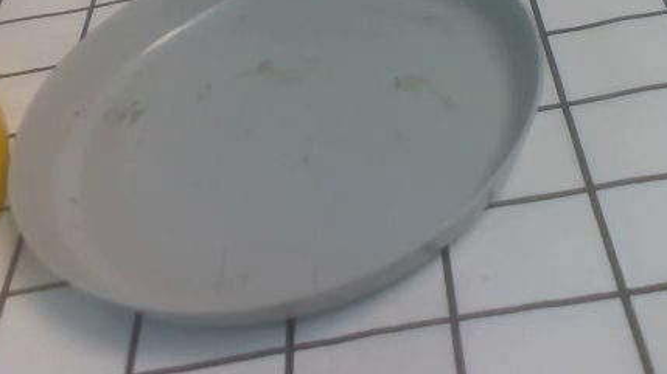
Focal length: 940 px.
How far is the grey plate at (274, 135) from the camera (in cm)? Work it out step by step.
True size: about 18.5 cm
Edges: (24, 234), (534, 30)
Size in the image = sqrt((534 - 24)^2 + (234 - 30)^2) = 549 px
Distance from the camera = focal length * true size / size in the image = 940 * 18.5 / 549 = 31.7 cm
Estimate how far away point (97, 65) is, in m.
0.374
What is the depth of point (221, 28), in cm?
39.5
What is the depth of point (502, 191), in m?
0.304
